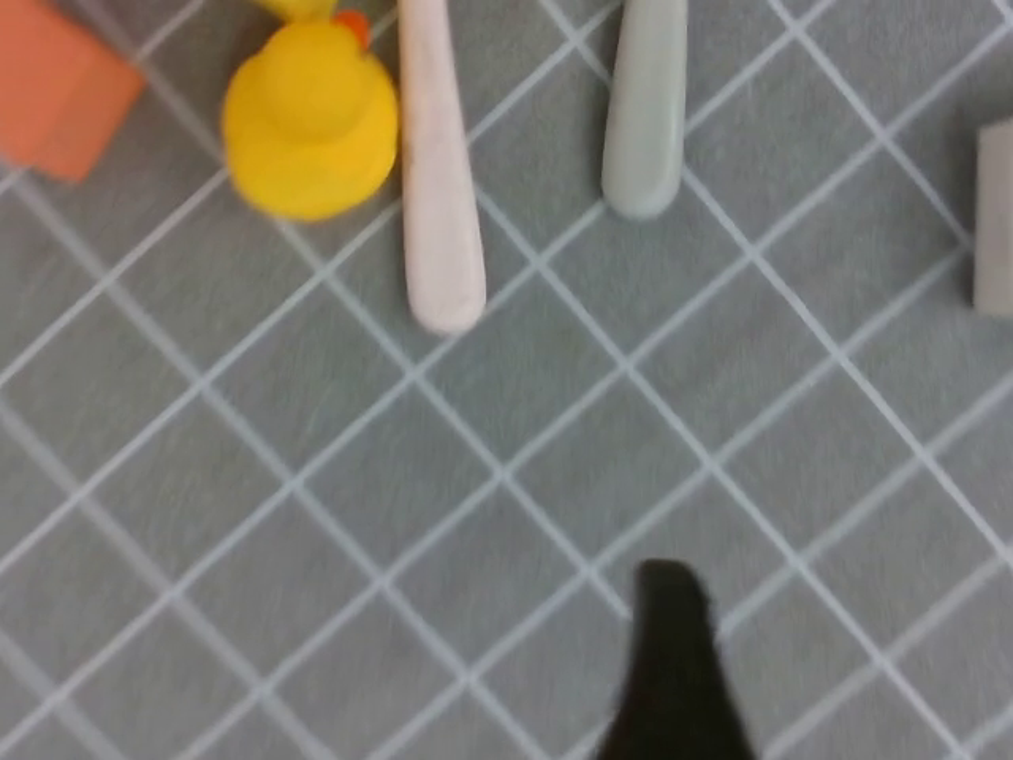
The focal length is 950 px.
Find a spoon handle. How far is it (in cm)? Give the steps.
Location: (439, 176)
Opposite edges: (402, 169), (471, 164)
Size in the image = sqrt((471 - 402)^2 + (169 - 164)^2) = 69 px
Physical size: about 2.1 cm
Distance = focal length * physical size / size in the image = 950 * 2.1 / 69 = 28.9 cm
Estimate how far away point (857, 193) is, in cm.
29.1
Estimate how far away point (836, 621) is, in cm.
30.3
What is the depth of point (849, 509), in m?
0.299
